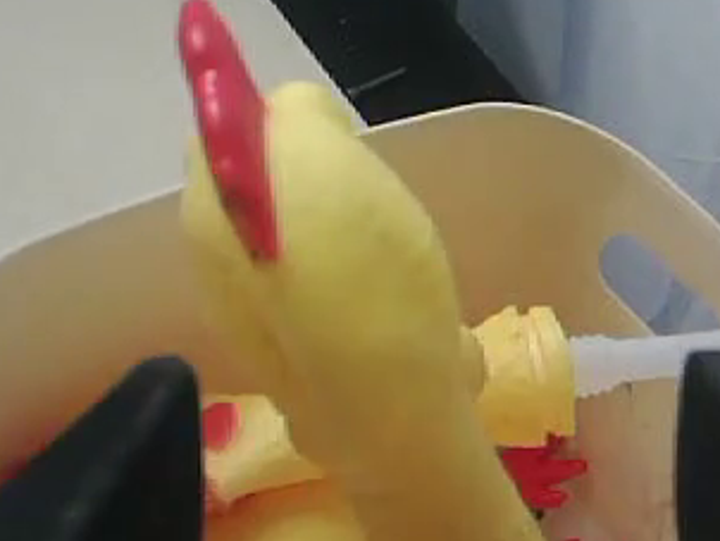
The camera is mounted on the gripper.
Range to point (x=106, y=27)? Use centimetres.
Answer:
Point (x=106, y=27) has a depth from the camera of 58.9cm.
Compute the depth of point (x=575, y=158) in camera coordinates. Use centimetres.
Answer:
Point (x=575, y=158) sits 41.4cm from the camera.
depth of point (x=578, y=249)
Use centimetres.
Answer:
Looking through the camera, point (x=578, y=249) is about 42.7cm away.
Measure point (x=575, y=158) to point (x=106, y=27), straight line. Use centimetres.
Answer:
The direct distance between point (x=575, y=158) and point (x=106, y=27) works out to 28.1cm.
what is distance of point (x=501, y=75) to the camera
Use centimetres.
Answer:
The photo places point (x=501, y=75) at a depth of 96.3cm.
